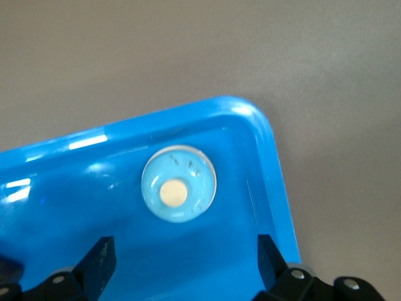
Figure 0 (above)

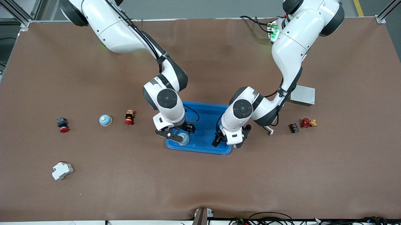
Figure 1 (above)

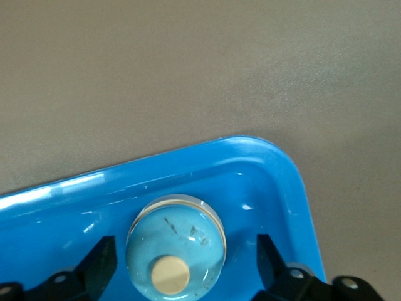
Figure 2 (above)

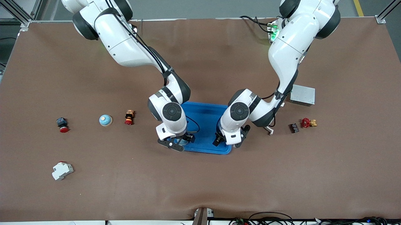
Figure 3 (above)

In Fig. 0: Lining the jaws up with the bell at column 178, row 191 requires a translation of 0.006 m left and 0.029 m up.
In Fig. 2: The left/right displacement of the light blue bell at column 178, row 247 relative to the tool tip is 0.002 m left.
